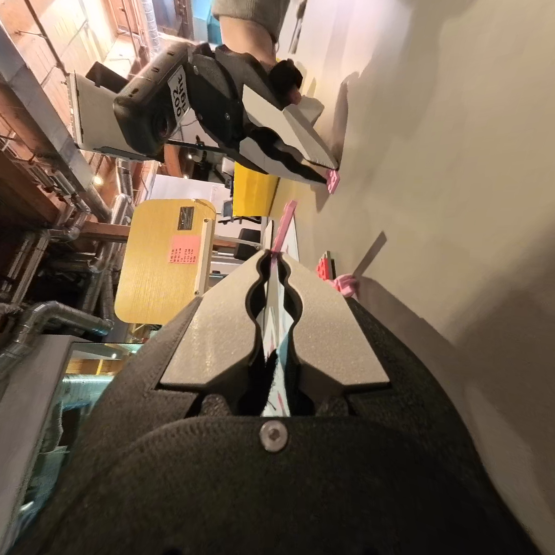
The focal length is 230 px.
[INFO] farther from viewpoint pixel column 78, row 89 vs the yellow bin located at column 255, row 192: pixel column 78, row 89
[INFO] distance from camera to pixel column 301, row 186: 13.1 inches
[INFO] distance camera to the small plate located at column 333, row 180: 8.3 inches
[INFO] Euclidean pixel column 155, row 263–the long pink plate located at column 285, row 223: 22.6 inches
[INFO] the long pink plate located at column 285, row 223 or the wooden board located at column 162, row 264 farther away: the wooden board
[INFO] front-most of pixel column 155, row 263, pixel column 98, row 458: pixel column 98, row 458
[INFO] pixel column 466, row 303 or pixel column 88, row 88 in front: pixel column 466, row 303
